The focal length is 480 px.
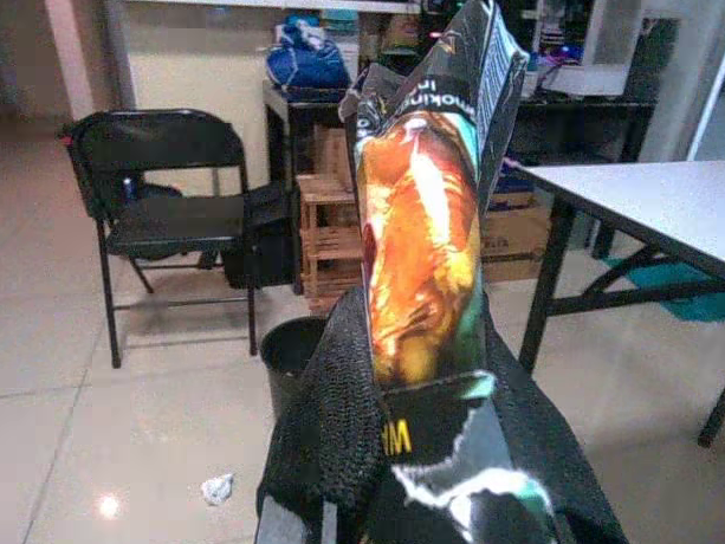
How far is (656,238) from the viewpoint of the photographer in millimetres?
578

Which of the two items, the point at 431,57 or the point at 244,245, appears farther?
the point at 244,245

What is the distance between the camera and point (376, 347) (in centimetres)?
6.1

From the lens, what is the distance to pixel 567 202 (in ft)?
2.47

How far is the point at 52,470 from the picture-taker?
38.96 inches

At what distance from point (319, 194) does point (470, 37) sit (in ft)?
4.32

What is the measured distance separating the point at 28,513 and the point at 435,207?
1160mm

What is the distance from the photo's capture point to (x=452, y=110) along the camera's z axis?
6.9 cm

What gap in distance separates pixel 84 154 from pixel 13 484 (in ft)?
2.38

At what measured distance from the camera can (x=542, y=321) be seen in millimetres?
836

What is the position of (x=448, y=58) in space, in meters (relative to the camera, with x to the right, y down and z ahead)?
(0.013, -0.032, 0.072)

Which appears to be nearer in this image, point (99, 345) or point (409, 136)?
point (409, 136)

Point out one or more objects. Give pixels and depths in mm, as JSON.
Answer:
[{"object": "dark snack wrapper", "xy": [429, 252], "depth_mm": 61}]

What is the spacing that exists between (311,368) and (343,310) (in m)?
0.01

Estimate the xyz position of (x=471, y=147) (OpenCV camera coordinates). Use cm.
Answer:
(1.5, -1.7, 6.7)

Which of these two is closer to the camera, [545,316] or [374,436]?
[374,436]

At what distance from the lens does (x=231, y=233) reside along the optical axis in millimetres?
1288

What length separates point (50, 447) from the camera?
103.9 centimetres
